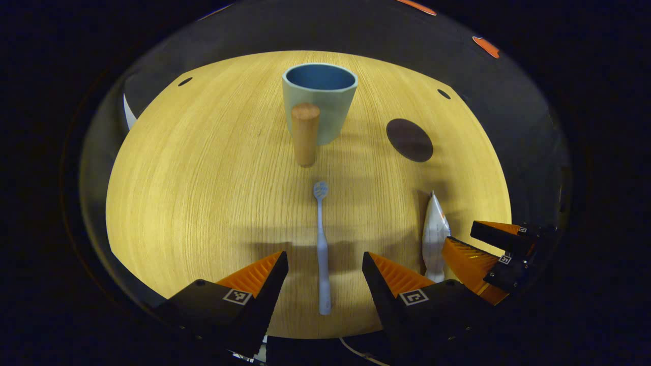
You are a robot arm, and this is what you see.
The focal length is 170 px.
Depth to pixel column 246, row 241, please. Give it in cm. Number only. 16.8
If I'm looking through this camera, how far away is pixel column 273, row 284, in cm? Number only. 9.6
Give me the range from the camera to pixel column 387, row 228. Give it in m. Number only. 0.191
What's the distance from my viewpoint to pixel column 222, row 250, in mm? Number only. 159
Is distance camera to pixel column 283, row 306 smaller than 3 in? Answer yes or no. No
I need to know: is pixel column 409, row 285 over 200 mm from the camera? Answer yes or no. No
